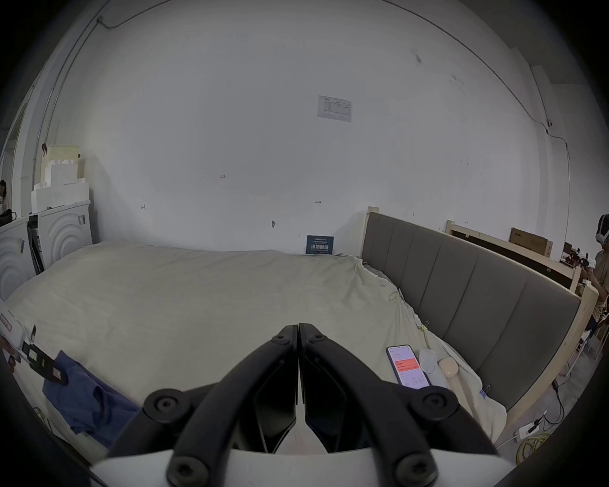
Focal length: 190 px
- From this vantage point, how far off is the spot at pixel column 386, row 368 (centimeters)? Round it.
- Approximately 38 centimeters.
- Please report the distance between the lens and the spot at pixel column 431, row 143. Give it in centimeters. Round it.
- Approximately 112 centimeters.
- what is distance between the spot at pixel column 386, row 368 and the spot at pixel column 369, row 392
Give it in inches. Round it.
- Approximately 18 inches.
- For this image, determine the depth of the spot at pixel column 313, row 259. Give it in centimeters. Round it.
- Approximately 109 centimeters.
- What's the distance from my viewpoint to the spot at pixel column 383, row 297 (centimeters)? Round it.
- Approximately 68 centimeters.
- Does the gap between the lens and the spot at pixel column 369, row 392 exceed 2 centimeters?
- Yes.
